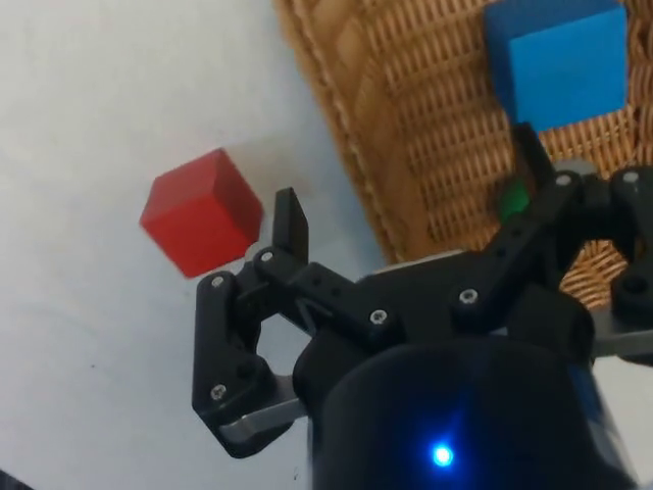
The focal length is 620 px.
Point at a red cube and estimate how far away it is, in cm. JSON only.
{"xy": [201, 211], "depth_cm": 34.1}
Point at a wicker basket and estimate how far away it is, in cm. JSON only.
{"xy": [429, 153], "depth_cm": 36.2}
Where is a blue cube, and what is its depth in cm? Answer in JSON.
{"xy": [558, 63], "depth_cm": 27.3}
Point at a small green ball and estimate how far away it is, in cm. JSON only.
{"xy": [512, 197], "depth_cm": 35.3}
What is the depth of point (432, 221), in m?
0.392
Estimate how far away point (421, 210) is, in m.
0.382
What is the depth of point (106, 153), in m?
0.374
